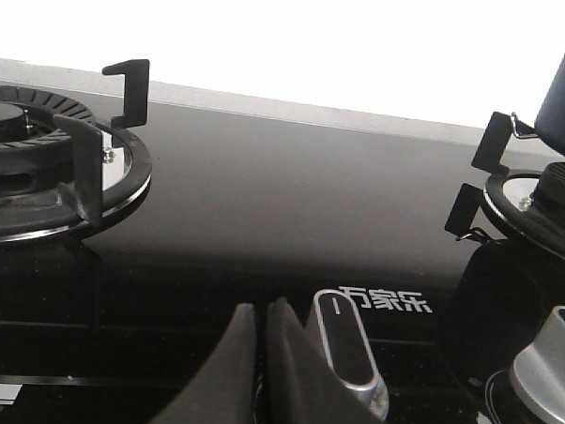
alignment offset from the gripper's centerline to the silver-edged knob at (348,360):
right by 2.7 cm, then down by 2.6 cm
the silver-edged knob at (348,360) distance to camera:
14.8 cm
